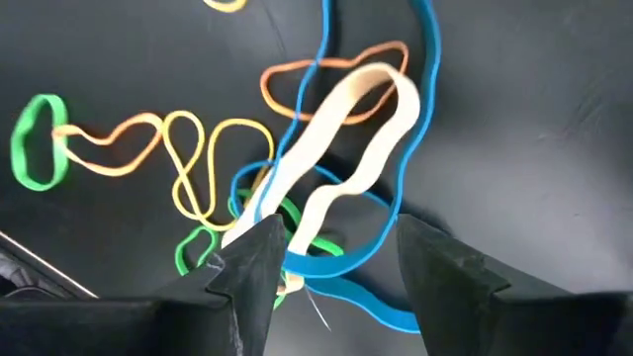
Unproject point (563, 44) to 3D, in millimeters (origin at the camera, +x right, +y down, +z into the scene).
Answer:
(106, -56, 136)

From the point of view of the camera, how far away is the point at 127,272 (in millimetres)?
246

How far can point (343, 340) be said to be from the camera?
0.731 ft

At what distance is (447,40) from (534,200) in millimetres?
91

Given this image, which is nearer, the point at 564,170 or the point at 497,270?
the point at 497,270

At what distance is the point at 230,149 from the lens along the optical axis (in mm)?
188

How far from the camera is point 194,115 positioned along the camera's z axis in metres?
0.184

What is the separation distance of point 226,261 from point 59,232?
0.826 ft

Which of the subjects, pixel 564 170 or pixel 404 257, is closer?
pixel 404 257

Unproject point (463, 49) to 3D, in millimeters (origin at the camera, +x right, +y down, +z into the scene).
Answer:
(67, -57, 144)

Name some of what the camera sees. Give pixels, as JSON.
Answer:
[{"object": "wide cream band", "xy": [336, 148]}]

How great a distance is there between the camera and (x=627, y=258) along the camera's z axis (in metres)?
0.161

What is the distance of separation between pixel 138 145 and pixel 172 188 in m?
0.033

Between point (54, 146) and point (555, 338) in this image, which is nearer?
point (555, 338)

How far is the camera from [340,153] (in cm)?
17.4

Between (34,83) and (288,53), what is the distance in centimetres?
16.9

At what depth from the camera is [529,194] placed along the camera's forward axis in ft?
0.526

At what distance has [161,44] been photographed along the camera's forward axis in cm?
17.4
